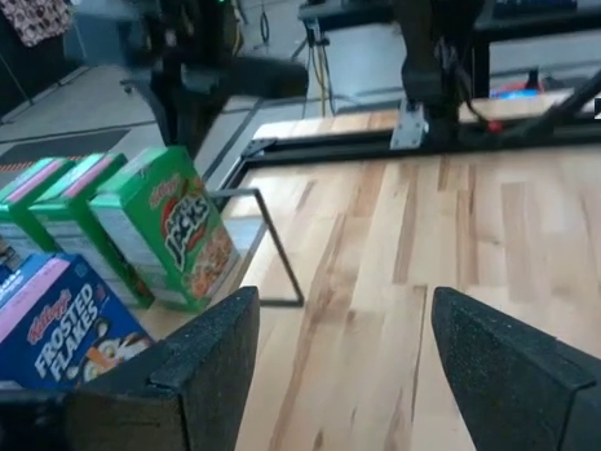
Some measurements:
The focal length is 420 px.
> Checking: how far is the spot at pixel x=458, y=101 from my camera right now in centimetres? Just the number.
63.4
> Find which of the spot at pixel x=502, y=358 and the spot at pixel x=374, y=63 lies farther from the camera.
spot at pixel x=374, y=63
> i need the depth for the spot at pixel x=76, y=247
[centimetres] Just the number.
33.4
